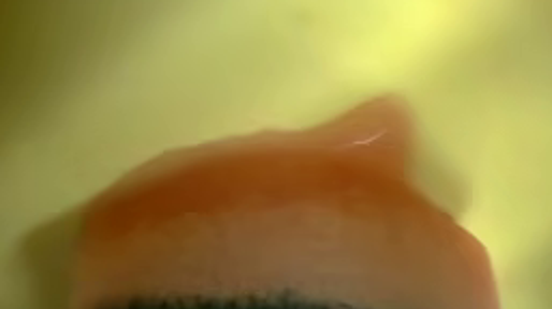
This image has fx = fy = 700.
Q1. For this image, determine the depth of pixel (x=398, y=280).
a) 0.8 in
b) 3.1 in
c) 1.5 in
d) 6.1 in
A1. b)

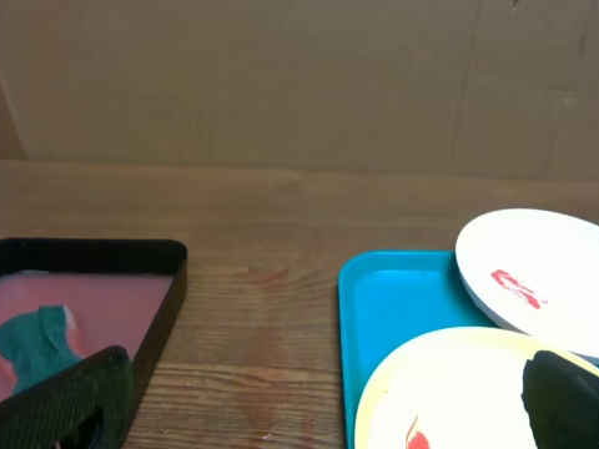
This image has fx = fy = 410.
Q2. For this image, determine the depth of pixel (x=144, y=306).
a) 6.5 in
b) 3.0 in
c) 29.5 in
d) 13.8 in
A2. d)

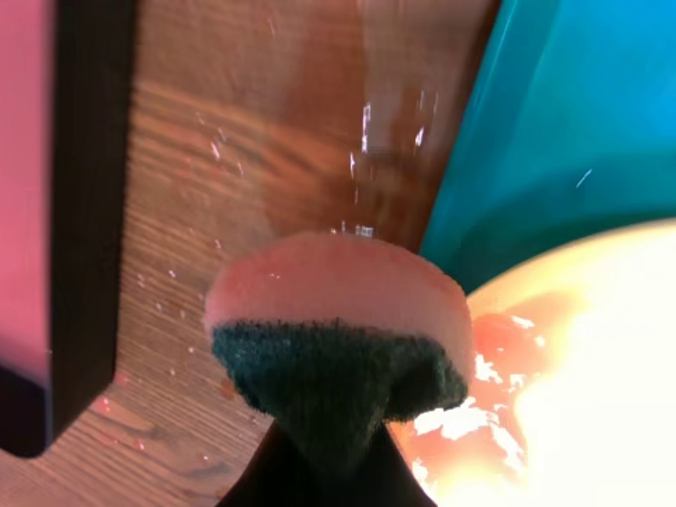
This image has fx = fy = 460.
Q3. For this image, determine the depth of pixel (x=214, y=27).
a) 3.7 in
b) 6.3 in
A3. b)

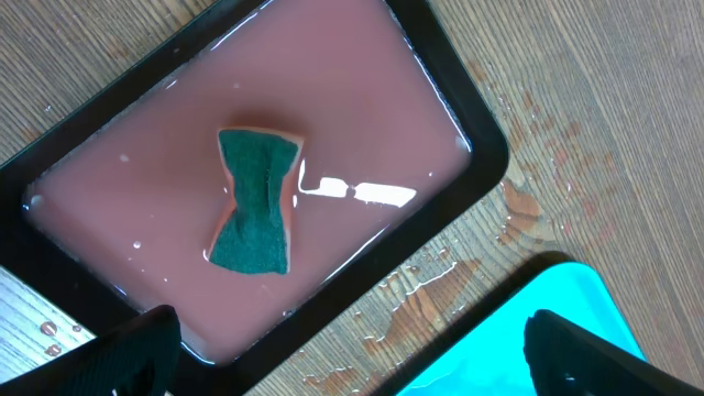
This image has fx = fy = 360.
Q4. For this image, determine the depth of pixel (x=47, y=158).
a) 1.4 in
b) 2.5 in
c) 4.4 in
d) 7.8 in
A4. d)

